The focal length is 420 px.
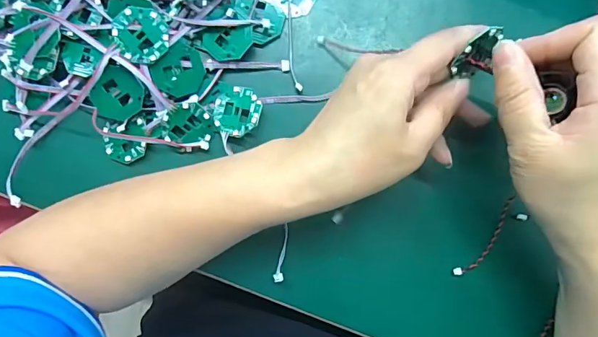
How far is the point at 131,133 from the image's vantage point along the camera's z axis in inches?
11.43

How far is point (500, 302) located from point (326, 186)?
0.17 m

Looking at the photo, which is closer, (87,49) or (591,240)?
(591,240)

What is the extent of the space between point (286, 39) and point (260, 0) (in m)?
0.03

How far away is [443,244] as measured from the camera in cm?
30.6

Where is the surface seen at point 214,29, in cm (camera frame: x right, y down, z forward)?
(-5.8, -9.4, 28.7)

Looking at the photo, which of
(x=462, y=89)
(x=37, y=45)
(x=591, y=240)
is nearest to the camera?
(x=591, y=240)

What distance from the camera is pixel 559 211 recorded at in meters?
0.21

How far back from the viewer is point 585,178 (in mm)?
198

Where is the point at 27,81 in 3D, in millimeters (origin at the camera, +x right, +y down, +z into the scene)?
(-186, -59, 284)

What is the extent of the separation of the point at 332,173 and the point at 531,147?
0.10 m

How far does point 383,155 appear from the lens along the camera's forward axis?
0.21 meters

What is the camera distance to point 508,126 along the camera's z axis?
0.22 m

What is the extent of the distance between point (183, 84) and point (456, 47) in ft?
0.57

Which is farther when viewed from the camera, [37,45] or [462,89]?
[37,45]

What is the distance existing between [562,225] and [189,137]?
22.6cm

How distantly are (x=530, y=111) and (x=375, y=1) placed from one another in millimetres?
136

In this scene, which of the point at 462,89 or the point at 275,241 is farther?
the point at 275,241

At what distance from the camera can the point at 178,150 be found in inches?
11.52

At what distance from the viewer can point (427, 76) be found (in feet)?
0.72

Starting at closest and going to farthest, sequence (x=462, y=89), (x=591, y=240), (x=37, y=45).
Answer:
1. (x=591, y=240)
2. (x=462, y=89)
3. (x=37, y=45)

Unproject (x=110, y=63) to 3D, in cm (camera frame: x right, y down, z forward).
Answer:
(-12.3, -6.8, 27.1)

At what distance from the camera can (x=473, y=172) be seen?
296 mm
